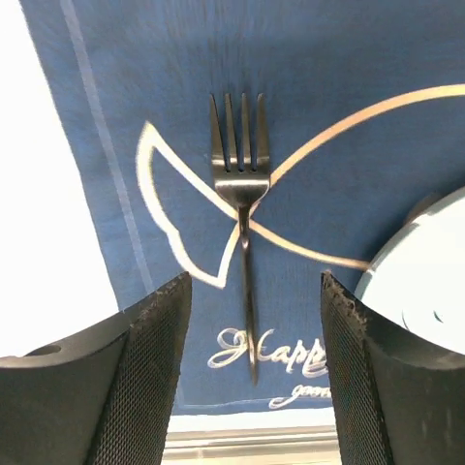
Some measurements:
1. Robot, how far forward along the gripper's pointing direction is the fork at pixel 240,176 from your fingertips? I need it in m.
0.052 meters
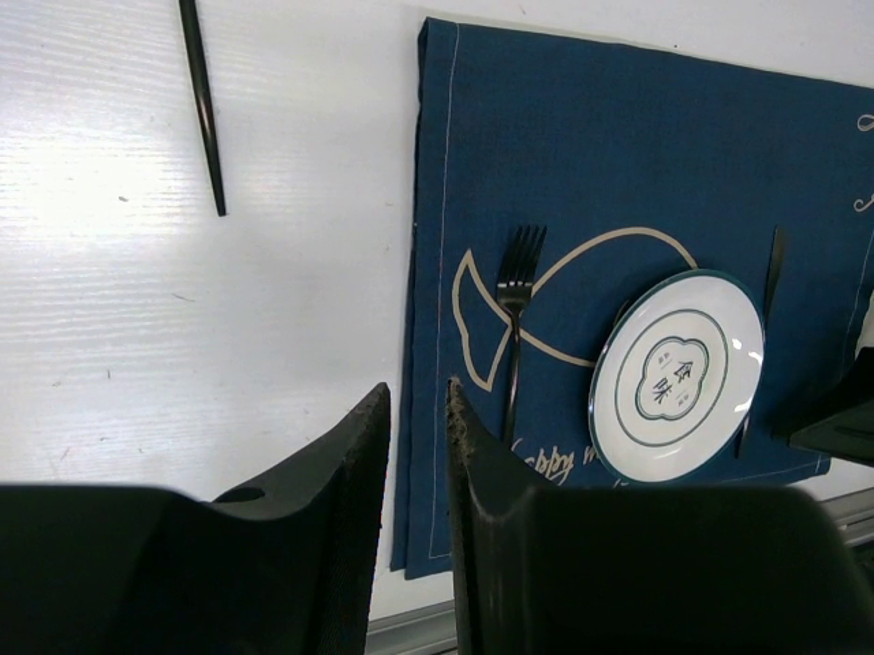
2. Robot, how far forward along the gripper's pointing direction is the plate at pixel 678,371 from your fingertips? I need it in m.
0.171 meters
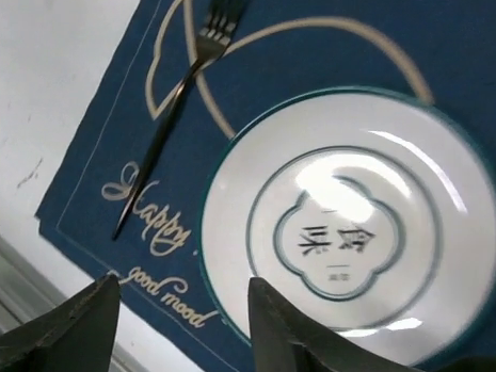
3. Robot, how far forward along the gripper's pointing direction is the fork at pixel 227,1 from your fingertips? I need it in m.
0.239 meters
